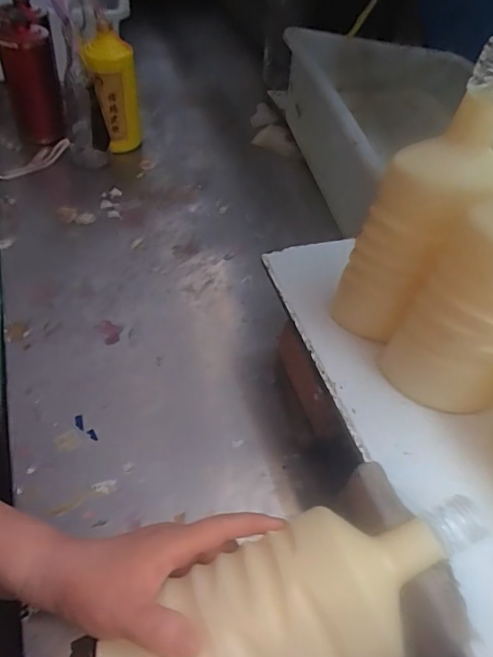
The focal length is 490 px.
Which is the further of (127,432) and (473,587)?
(127,432)

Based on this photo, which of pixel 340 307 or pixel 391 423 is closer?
pixel 391 423

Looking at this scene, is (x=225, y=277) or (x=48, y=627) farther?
(x=225, y=277)

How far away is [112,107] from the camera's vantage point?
70.6cm

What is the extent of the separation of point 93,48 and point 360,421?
0.592 metres

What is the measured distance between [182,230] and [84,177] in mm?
188

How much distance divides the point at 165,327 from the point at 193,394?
0.105 meters

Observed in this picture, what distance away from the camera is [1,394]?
20.43 inches

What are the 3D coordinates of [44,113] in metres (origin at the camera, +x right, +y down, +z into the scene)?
(-0.306, -0.327, 0.737)

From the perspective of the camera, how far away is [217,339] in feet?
1.966

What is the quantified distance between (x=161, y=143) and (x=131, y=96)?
110 millimetres

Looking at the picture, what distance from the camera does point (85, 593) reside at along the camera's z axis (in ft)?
0.995

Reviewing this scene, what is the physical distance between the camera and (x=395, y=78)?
2.624ft

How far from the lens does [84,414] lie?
514 millimetres

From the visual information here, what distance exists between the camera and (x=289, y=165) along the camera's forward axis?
81.8cm

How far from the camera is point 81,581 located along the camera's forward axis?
1.010 feet

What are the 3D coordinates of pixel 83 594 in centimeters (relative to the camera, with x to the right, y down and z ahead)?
(-10.1, 16.5, 30.3)

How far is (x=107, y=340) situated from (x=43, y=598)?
31.0 cm

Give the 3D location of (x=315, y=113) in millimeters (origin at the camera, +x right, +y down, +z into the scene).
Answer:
(100, -312, 706)

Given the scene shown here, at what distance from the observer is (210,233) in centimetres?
71.6

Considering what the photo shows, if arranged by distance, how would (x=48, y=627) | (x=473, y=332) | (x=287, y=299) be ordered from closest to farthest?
(x=473, y=332)
(x=48, y=627)
(x=287, y=299)

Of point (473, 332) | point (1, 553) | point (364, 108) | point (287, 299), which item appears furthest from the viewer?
point (364, 108)

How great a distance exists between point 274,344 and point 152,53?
0.669 m
